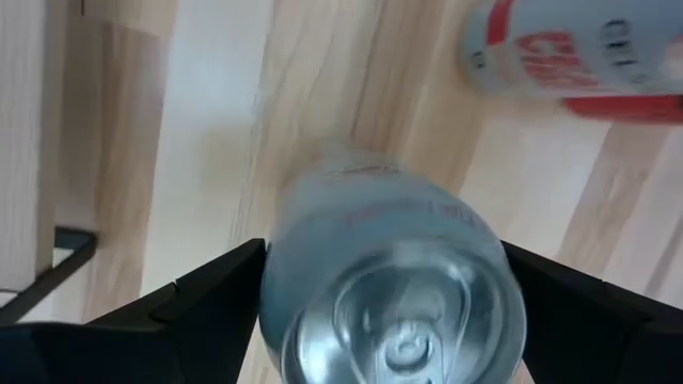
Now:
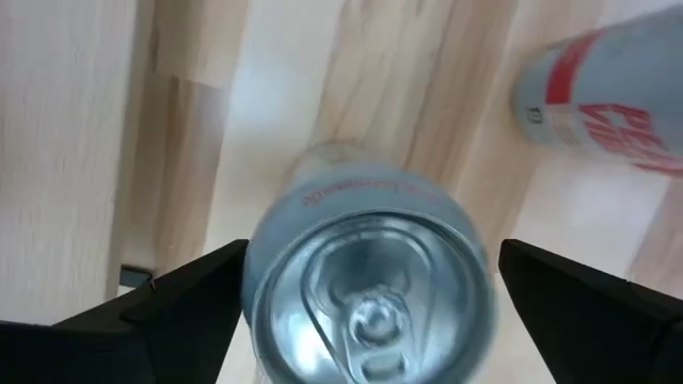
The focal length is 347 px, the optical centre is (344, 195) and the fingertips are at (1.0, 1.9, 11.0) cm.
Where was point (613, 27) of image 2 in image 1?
out of view
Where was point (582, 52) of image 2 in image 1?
out of view
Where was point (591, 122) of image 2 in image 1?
[527, 55]
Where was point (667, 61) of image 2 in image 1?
out of view
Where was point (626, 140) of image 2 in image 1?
[557, 69]
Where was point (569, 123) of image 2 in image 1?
[508, 61]
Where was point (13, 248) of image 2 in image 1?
out of view
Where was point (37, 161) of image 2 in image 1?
out of view
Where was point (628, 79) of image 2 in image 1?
[555, 6]
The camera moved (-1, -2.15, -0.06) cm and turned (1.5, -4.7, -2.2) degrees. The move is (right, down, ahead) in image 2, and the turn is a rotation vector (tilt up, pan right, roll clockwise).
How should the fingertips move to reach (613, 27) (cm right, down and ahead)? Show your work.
Same point in image 1: out of view, so can't triangulate
Depth ≈ 13.9 cm
Right of the camera ≈ 10.9 cm
Down from the camera ≈ -6.9 cm
From the fingertips = (right, down, depth) - fingertips = (10.9, -6.9, 13.9) - (1.0, 1.9, 11.0) = (9.9, -8.8, 2.9) cm
Between the fingers? no
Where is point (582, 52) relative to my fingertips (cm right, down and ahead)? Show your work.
Same point in image 1: out of view, so can't triangulate
Depth ≈ 14.3 cm
Right of the camera = (x - centre x) * depth / focal length = (582 - 344) * 14.3 / 347 = 9.8 cm
Down from the camera = (y - centre y) * depth / focal length = (52 - 195) * 14.3 / 347 = -5.9 cm
From the fingertips = (right, down, depth) - fingertips = (9.8, -5.9, 14.3) - (1.0, 1.9, 11.0) = (8.8, -7.8, 3.3) cm
Between the fingers? no
